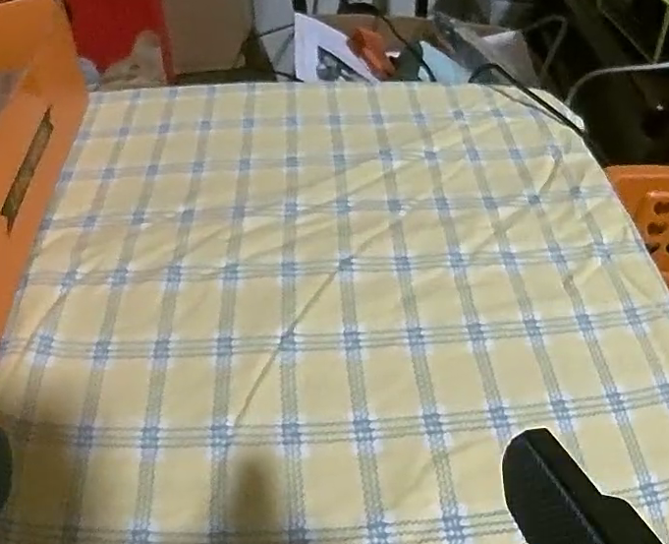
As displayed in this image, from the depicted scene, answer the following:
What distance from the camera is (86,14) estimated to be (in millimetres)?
636

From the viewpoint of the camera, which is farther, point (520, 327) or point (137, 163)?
point (137, 163)

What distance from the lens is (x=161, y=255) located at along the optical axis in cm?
31.1

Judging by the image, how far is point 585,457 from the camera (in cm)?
23.1

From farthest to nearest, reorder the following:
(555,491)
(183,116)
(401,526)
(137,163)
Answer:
(183,116) → (137,163) → (401,526) → (555,491)

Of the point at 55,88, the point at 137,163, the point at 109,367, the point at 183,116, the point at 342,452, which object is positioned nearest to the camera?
the point at 342,452

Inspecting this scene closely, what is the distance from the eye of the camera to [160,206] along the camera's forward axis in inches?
13.43

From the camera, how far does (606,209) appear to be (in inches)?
13.35

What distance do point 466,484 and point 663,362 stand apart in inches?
4.83

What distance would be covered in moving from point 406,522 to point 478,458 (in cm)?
4.1

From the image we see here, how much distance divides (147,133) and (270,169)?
0.10m

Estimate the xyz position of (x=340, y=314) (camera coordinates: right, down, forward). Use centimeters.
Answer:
(0.3, 2.0, 28.6)

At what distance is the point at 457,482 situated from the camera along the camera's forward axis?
226mm

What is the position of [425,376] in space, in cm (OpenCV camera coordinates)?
(4.1, 4.6, 26.3)

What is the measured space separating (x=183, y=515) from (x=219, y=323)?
0.10m

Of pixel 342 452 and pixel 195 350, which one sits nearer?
pixel 342 452

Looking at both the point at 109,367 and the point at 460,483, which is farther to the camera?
the point at 109,367

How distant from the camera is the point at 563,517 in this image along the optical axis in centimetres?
8.4

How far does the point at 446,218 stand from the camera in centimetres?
33.5

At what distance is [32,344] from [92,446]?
2.72 inches

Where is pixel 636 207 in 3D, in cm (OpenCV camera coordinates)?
(22.8, -4.6, 41.4)

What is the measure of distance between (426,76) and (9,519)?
68.8cm

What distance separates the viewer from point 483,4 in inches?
36.59
